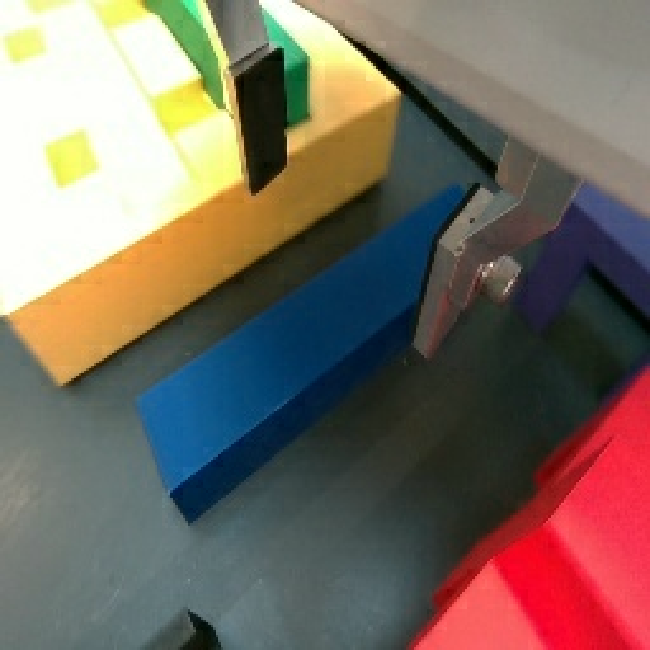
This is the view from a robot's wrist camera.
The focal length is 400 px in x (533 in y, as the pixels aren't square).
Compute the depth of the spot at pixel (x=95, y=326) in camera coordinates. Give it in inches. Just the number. 7.9
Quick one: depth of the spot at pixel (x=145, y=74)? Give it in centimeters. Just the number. 24.6
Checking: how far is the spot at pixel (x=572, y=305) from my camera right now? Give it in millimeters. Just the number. 250
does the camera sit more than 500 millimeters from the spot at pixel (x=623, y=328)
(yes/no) No.
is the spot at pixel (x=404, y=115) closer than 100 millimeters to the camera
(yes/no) No.
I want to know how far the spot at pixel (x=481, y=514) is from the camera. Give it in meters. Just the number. 0.192
